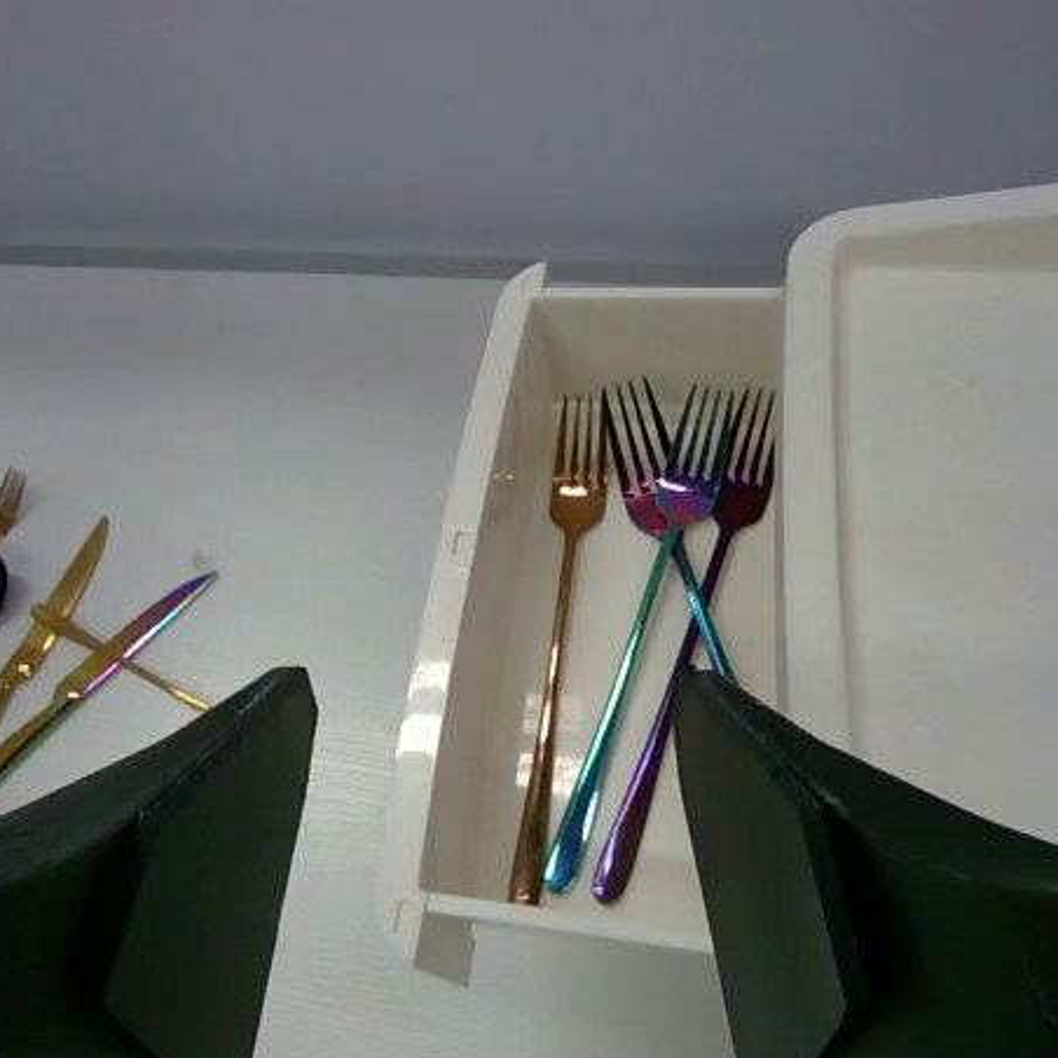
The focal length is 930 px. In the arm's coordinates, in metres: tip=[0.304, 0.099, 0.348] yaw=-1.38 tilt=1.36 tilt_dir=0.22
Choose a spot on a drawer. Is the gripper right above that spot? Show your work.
Drawer: pixel (462, 586)
Where the gripper would land: (563, 884)
Error right in the picture ≈ -0.027 m
Error up in the picture ≈ 0.088 m
Picture right, in the arm's axes = (cos(yaw), sin(yaw)) = (cos(-1.38), sin(-1.38)) = (0.190, -0.982)
Picture up, in the arm's axes = (-sin(yaw), cos(yaw)) = (0.982, 0.190)
Move = error right · picture right + error up · picture up = -0.027 · (0.190, -0.982) + 0.088 · (0.982, 0.190) = (0.081, 0.043) m
Goal = tip + move = (0.304, 0.099) + (0.081, 0.043) = (0.385, 0.142) m
Length of the move = √(0.081² + 0.043²) = 0.092 m
Lined up (within 0.02 m)? 0.092 ≥ 0.02, so no
